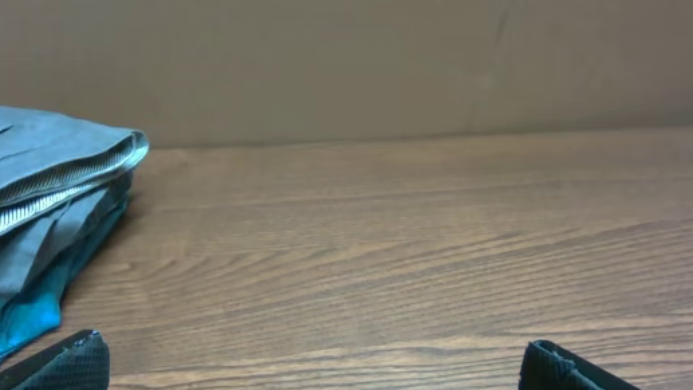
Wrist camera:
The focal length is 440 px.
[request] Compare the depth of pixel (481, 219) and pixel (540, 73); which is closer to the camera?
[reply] Pixel (481, 219).
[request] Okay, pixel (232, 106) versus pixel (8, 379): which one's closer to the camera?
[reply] Pixel (8, 379).
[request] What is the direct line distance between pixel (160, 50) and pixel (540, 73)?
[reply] Around 0.525 m.
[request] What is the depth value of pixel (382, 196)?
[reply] Around 0.502 m.
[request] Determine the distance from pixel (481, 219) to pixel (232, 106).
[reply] Around 0.346 m.
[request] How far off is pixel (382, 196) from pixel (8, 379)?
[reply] Around 0.448 m.
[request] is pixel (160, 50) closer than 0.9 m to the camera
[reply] Yep.
